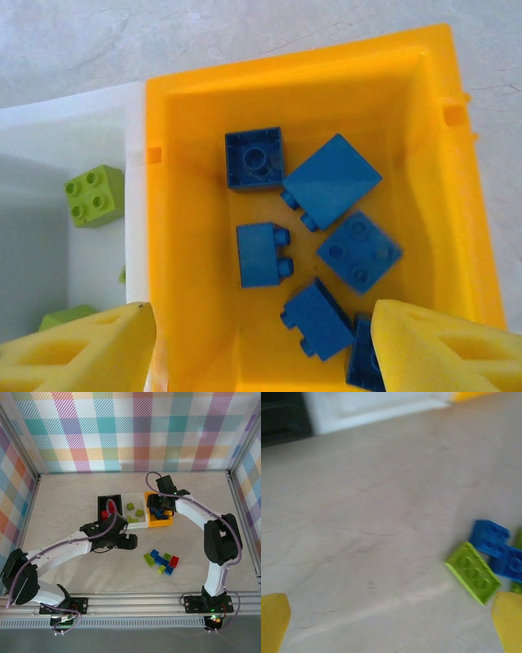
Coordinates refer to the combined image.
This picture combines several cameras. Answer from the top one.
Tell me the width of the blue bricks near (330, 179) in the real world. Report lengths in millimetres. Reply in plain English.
I'd estimate 39 millimetres.
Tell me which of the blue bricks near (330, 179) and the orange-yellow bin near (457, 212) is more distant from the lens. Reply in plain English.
The farther one is the blue bricks.
